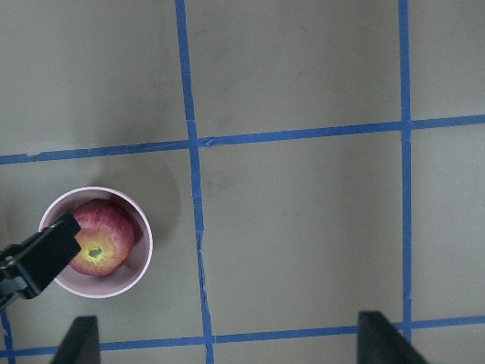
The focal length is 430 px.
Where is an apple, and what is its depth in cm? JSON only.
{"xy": [105, 238], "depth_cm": 42.7}
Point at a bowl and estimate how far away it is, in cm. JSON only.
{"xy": [85, 285], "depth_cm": 45.8}
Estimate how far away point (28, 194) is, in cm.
48.5
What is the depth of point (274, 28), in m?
0.453
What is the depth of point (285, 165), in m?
0.473
